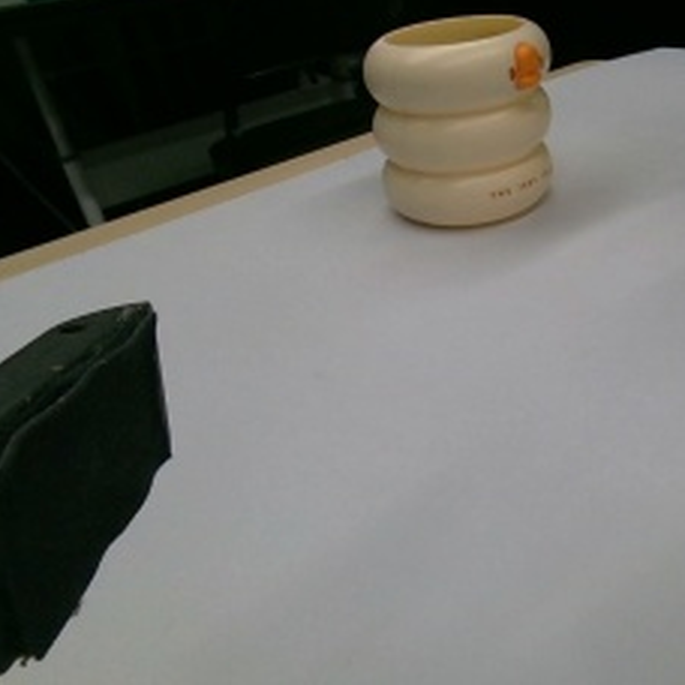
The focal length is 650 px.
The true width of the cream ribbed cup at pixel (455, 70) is 9.7 centimetres.
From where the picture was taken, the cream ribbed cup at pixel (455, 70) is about 32.5 centimetres away.
